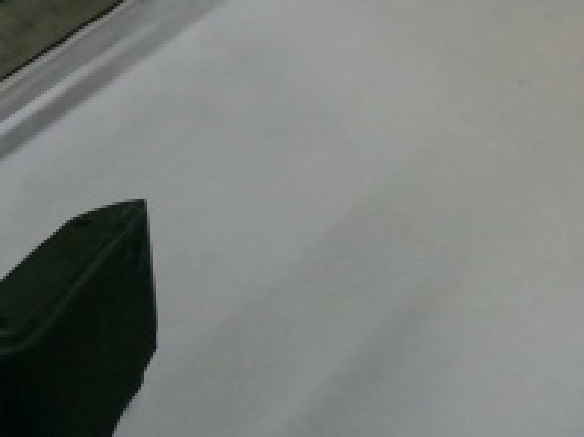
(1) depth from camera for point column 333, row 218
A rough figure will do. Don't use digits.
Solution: twenty centimetres
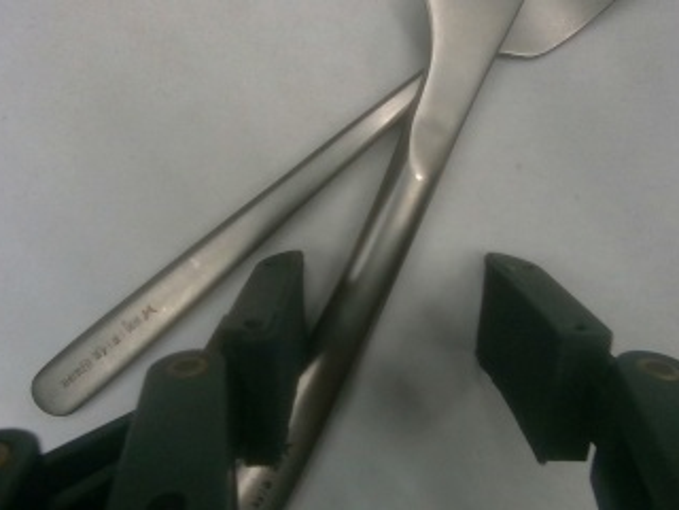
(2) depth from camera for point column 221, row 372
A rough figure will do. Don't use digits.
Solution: six centimetres
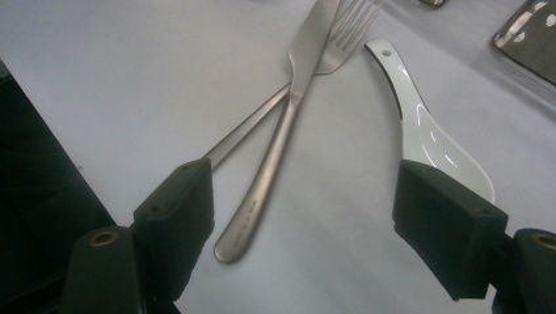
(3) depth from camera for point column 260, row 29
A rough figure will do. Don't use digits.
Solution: twenty-two centimetres
